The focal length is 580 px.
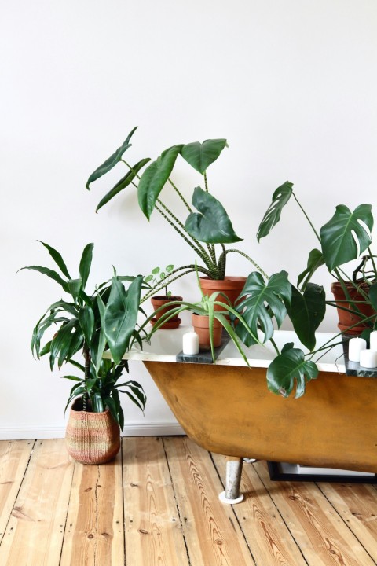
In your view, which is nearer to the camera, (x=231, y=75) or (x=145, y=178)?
(x=145, y=178)

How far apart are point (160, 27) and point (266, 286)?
1.34 m

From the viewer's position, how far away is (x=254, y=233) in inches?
105

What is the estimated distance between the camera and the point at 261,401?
78.8 inches

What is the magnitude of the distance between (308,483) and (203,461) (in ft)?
1.49

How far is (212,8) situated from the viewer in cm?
251

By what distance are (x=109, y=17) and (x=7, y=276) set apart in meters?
1.20

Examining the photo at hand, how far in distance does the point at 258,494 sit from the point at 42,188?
5.13ft

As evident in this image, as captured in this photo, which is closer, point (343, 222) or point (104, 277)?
point (343, 222)

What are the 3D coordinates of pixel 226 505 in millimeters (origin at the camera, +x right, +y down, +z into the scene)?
(140, 817, 2143)

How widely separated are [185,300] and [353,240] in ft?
3.55

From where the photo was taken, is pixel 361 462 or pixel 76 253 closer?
pixel 361 462

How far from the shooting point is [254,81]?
2568 mm

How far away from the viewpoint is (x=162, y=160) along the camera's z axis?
6.61 ft

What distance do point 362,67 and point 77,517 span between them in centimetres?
218

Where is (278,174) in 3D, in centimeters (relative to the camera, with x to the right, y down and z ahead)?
(41, -49, 264)

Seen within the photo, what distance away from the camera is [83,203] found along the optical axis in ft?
8.52

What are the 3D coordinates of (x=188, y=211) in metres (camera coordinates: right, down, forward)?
(0.00, -0.32, 2.63)

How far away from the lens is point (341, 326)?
2215mm

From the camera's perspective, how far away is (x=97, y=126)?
8.37 feet

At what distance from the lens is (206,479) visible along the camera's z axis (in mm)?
2348
